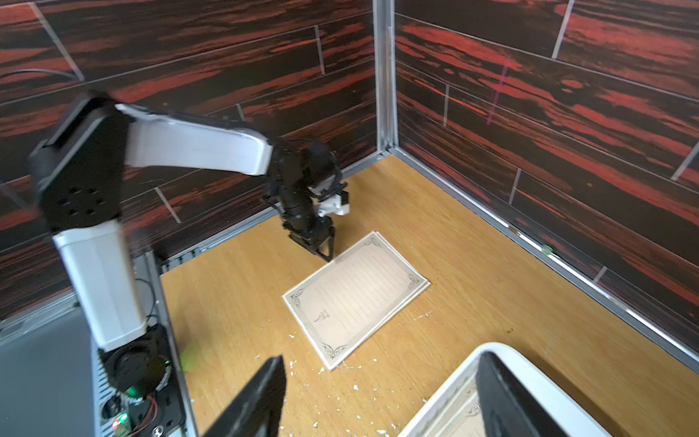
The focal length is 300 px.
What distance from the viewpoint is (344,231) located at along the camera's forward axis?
758 mm

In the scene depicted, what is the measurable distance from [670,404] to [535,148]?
17.49 inches

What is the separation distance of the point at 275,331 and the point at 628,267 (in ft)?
2.219

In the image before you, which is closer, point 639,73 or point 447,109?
point 639,73

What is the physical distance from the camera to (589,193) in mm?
508

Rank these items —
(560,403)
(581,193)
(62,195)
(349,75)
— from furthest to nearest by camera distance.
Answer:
(349,75)
(581,193)
(560,403)
(62,195)

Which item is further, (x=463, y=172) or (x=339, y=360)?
(x=463, y=172)

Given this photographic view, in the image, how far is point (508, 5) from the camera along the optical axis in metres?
0.484

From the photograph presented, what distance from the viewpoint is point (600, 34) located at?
39.2 cm

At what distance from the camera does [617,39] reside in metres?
0.379

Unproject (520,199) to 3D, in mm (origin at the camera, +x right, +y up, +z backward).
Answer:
(397, 42, -649)

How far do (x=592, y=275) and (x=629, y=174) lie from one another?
0.752 feet

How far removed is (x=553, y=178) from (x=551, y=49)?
0.225 meters

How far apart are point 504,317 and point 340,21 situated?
730 mm

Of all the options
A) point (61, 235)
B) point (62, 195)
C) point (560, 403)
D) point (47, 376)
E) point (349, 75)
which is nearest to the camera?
point (62, 195)

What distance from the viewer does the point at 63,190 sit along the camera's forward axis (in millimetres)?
321

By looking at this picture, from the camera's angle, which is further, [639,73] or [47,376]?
[47,376]

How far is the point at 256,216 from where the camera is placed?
2.824 feet

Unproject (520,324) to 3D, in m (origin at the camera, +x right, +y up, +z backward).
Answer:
(0.330, -0.188, -0.552)

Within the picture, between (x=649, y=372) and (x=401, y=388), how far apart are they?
1.375 feet

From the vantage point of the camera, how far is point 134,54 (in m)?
0.549

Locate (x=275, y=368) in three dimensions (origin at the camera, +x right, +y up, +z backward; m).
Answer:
(-0.021, -0.040, -0.091)

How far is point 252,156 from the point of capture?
0.447 m
